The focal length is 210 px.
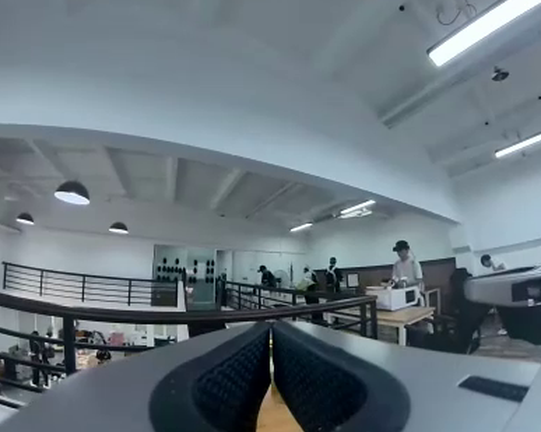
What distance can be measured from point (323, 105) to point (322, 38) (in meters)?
0.78

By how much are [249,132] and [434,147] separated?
12.530ft

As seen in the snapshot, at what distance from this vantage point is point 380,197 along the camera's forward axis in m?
2.38

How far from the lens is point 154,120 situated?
134.2 cm

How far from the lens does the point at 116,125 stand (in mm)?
1208

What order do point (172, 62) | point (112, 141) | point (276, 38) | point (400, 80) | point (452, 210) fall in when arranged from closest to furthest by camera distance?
point (112, 141), point (172, 62), point (276, 38), point (400, 80), point (452, 210)

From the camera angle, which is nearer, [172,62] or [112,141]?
[112,141]

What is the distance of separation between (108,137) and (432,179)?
4.61m

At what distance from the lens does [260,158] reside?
5.474ft

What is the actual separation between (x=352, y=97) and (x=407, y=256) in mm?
2489

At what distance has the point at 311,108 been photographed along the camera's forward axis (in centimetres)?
215.8

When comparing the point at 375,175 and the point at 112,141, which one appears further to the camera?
the point at 375,175

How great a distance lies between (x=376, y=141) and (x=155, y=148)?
263.7 centimetres

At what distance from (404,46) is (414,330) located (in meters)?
3.03

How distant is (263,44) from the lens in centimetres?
200.8

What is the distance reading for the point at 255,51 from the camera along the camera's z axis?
2.01 m

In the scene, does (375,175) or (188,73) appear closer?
(188,73)

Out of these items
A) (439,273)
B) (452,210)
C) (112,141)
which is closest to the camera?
(112,141)

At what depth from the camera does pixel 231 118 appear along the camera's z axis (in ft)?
5.40

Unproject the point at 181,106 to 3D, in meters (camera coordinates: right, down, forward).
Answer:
(-0.691, -0.852, 1.467)

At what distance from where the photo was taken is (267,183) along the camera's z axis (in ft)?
17.76

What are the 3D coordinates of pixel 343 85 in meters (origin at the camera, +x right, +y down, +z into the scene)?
(0.990, -1.776, 2.548)

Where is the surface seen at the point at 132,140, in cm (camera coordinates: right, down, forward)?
(-97.2, -53.8, 128.8)
